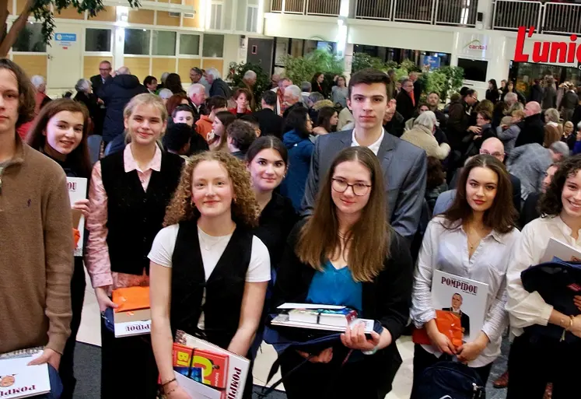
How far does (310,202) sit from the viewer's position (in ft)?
10.1

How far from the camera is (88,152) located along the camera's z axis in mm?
3100

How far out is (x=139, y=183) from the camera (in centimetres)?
297

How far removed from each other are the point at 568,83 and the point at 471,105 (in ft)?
24.7

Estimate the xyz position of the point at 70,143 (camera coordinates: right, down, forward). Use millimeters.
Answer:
(-1037, -264, 2982)

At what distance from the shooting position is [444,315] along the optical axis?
2996mm

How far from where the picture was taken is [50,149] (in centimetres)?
299

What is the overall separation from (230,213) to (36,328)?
871 millimetres

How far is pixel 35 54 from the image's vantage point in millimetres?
15117

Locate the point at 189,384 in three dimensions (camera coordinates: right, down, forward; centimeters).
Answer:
(-39, 72, 246)

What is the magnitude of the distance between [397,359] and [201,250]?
3.12ft

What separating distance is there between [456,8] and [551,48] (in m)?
3.39

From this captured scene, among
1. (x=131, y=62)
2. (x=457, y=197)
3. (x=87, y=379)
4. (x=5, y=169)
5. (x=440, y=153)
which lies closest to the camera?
(x=5, y=169)

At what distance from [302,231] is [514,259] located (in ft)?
3.33

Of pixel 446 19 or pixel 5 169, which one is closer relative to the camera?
pixel 5 169

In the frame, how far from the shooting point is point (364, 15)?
2223 centimetres

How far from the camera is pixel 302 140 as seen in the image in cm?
564

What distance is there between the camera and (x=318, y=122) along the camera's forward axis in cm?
705

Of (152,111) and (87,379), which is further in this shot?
(87,379)

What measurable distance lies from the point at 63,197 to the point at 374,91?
4.93 ft

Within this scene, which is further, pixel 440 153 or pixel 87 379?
pixel 440 153

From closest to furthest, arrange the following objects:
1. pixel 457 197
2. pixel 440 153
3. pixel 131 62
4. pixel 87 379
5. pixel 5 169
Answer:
pixel 5 169 < pixel 457 197 < pixel 87 379 < pixel 440 153 < pixel 131 62

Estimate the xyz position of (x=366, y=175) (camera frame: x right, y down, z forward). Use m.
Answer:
(0.31, -0.10, 2.54)
